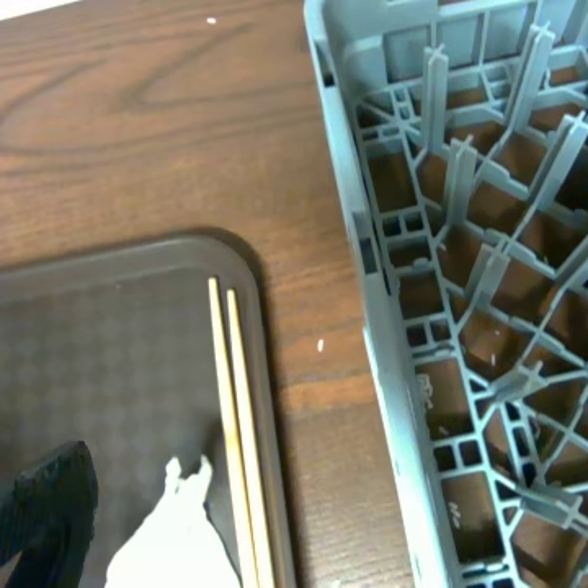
Input: To spot the tissue seen at [173, 531] near the end of an edge-to-edge sweep of the photo, should the sweep begin at the left or right edge?
Output: Right
Input: If this picture were rotated 90 degrees counterclockwise, which of the chopsticks seen at [232, 409] or the tissue seen at [173, 531] would be further left?
Output: The chopsticks
